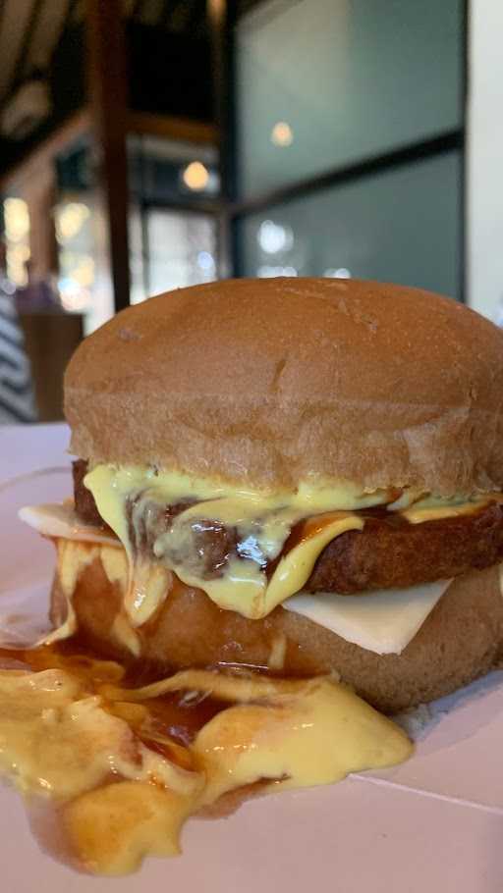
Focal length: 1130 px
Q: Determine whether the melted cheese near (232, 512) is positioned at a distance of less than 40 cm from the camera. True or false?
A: true
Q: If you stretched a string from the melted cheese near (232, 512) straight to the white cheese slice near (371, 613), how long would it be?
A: approximately 4.0 cm
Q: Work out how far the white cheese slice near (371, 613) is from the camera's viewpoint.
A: approximately 26.4 cm
